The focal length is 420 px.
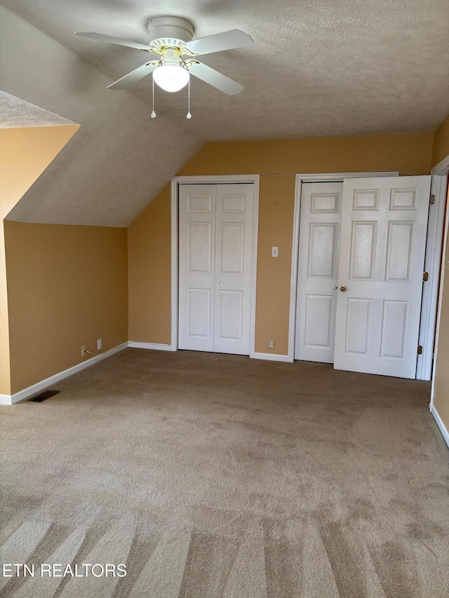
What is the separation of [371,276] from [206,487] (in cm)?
281

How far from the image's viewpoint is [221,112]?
359 cm

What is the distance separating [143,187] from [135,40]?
2191 mm

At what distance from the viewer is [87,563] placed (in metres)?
1.81

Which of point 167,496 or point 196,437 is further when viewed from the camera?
point 196,437

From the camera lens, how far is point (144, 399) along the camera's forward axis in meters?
3.63

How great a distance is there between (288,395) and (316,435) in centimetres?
79

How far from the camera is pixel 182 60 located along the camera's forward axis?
221 centimetres

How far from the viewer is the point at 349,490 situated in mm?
2371

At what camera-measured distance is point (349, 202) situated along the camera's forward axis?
4.27 meters

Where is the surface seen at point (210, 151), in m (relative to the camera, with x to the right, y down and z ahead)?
(-0.15, -1.66, 4.78)

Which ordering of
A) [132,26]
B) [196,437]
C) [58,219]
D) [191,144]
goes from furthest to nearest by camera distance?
[191,144], [58,219], [196,437], [132,26]

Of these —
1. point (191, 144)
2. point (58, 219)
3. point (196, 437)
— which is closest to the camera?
point (196, 437)

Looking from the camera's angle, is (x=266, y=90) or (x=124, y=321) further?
(x=124, y=321)

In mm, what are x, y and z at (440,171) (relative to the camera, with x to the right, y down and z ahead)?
(1970, -1166, 3865)

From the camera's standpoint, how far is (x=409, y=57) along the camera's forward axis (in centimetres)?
247

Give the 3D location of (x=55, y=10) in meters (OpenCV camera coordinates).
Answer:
(-0.82, -1.40, 2.05)

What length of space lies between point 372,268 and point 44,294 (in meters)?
3.15

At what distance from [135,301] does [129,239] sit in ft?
2.48

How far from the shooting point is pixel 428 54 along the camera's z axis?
2.42 metres

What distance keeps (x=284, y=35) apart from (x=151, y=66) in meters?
0.73

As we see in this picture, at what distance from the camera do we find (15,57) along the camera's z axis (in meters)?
2.24

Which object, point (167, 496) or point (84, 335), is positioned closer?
point (167, 496)
